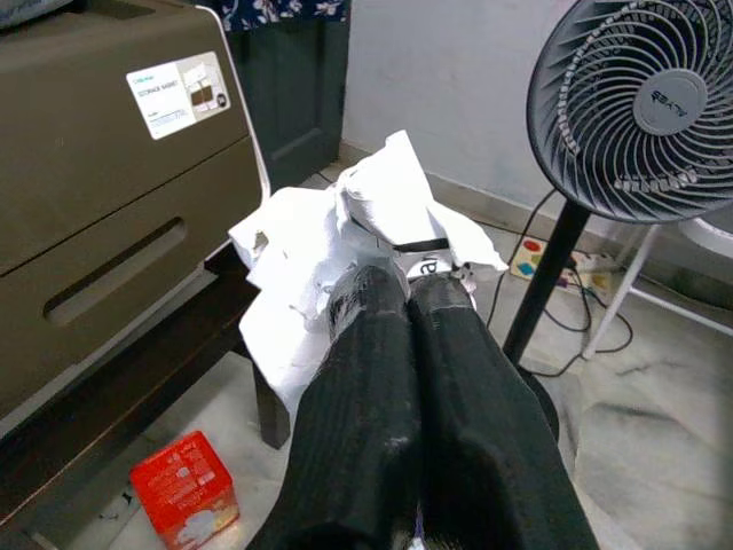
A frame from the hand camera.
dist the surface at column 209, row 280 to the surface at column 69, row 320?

24.8 cm.

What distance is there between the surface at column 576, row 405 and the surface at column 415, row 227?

101.4 cm.

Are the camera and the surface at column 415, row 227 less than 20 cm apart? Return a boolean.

True

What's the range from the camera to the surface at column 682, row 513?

82.7 cm.

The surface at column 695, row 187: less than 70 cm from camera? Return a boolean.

True

